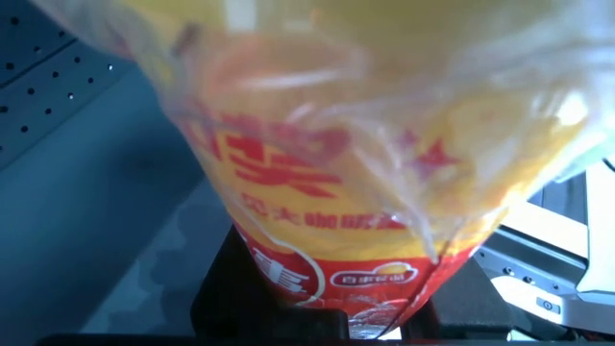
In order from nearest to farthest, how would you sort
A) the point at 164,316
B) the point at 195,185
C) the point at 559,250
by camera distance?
the point at 164,316
the point at 195,185
the point at 559,250

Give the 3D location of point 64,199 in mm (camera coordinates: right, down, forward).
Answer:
(-195, 18, 250)

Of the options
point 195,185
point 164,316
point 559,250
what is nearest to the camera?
point 164,316

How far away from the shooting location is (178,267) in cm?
22.4

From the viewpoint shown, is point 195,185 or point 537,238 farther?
point 537,238

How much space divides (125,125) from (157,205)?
0.105 m

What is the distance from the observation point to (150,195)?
10.13 inches

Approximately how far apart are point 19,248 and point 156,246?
96 mm

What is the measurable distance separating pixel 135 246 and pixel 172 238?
27 millimetres

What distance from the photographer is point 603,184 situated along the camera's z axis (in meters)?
0.420

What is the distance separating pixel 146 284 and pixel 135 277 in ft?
0.034

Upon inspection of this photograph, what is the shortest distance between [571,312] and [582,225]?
0.115 metres

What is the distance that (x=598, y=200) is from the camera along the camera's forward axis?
410mm

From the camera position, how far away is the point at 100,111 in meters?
0.313

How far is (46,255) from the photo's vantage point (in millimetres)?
223

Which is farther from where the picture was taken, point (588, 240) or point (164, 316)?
point (588, 240)

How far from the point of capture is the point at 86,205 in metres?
0.248

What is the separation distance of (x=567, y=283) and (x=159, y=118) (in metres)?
0.499

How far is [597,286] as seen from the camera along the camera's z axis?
361 millimetres

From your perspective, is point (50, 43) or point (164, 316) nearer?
point (164, 316)

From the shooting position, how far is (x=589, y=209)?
15.95 inches

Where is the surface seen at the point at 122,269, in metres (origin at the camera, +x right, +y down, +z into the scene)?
(-0.130, 0.065, 0.220)

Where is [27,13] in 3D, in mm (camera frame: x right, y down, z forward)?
(-220, -129, 245)
